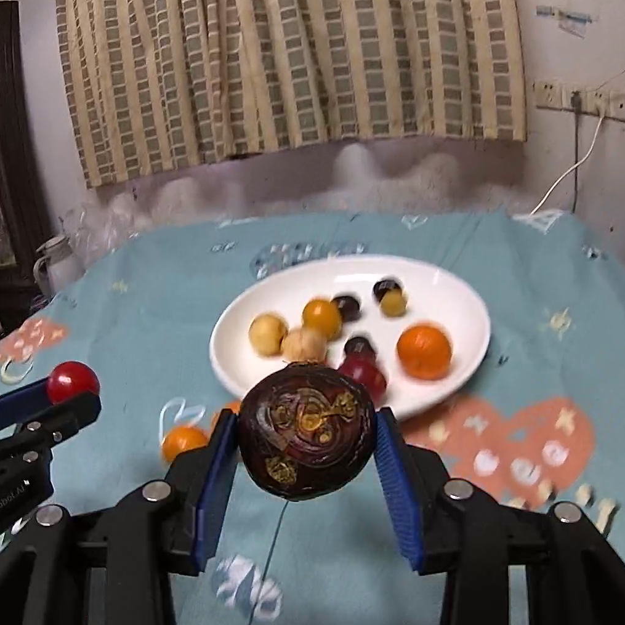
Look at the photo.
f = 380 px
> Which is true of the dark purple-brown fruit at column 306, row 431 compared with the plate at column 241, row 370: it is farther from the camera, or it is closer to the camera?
Closer.
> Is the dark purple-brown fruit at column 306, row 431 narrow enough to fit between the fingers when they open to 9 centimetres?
Yes.
